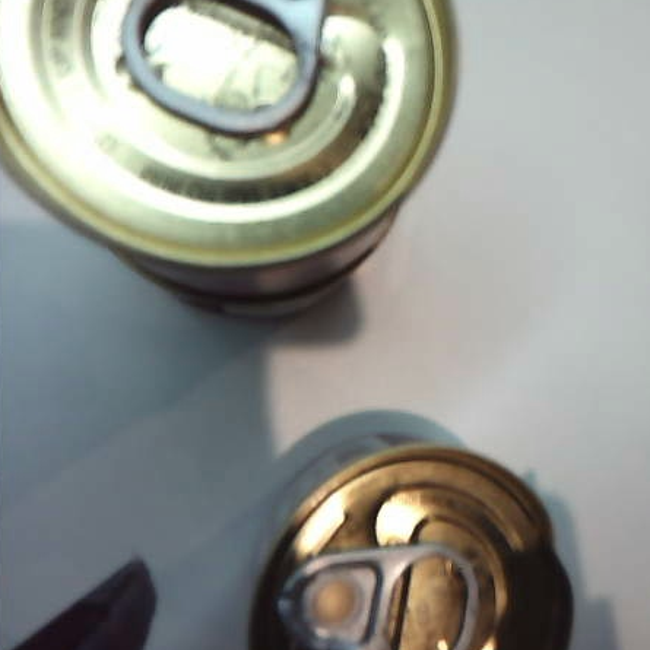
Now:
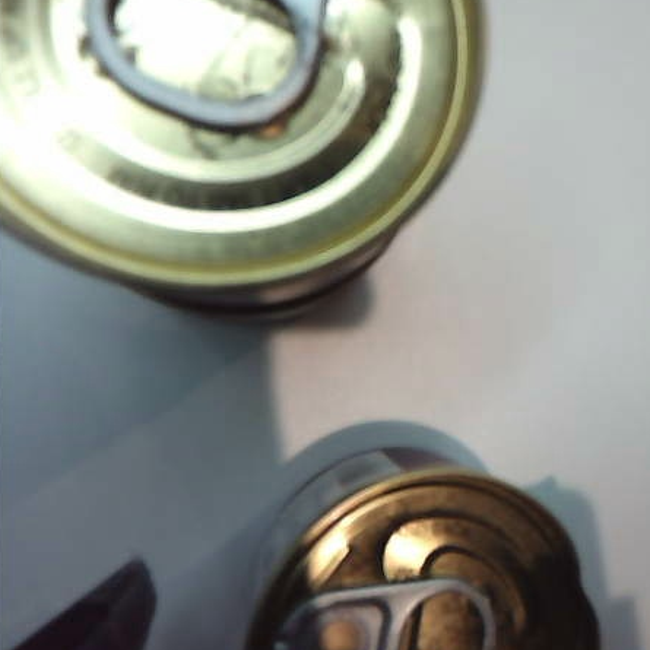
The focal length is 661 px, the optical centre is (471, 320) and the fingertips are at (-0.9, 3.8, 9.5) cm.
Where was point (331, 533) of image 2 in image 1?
[329, 502]
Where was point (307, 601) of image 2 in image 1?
[308, 562]
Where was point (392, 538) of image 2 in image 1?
[383, 506]
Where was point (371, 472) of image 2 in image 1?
[365, 449]
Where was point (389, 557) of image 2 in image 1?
[381, 524]
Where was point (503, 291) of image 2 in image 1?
[487, 290]
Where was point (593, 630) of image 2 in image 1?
[568, 595]
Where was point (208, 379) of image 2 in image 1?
[213, 372]
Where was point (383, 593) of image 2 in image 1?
[376, 556]
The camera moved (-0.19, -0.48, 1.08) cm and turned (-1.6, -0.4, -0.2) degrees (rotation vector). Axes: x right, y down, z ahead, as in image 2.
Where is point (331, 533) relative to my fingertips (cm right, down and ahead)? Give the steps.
Match in image 1: (329, 502)
Lens distortion: small
With the camera's turn undone = (329, 502) rotated by (1.6, 0.4, 0.2) degrees = (334, 482)
Shift in y = 482 - 533 = -51 px
Pixels from centre = 482 - 320 = 162 px
Depth = (focal length * move down - pixels from centre * move ahead) / shift = (661 * (-0.48) - 162 * 1.08) / (-51) = (-317.28 - 174.96) / (-51) = -492.24 / (-51) = 9.7 cm
Right of the camera = (x - centre x) * depth / focal length = (331 - 471) * 9.7 / 661 = -2.1 cm
Down from the camera = (y - centre y) * depth / focal length = (533 - 320) * 9.7 / 661 = 3.1 cm
Offset = (right, down, depth) - fingertips = (-2.1, 3.1, 9.7) - (-0.9, 3.8, 9.5) = (-1.2, -0.7, 0.2) cm
Would the fingertips close on that exact spot? yes
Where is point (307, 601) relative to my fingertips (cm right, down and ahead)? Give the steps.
Match in image 1: (308, 562)
Lens distortion: small
With the camera's turn undone = (308, 562) rotated by (1.6, 0.4, 0.2) degrees = (314, 540)
Shift in y = 540 - 601 = -61 px
Pixels from centre = 540 - 320 = 220 px
Depth = (focal length * move down - pixels from centre * move ahead) / shift = (661 * (-0.48) - 220 * 1.08) / (-61) = (-317.28 - 237.6) / (-61) = -554.88 / (-61) = 9.1 cm
Right of the camera = (x - centre x) * depth / focal length = (307 - 471) * 9.1 / 661 = -2.3 cm
Down from the camera = (y - centre y) * depth / focal length = (601 - 320) * 9.1 / 661 = 3.9 cm
Offset = (right, down, depth) - fingertips = (-2.3, 3.9, 9.1) - (-0.9, 3.8, 9.5) = (-1.4, 0.1, -0.4) cm
Would the fingertips close on that exact spot? yes
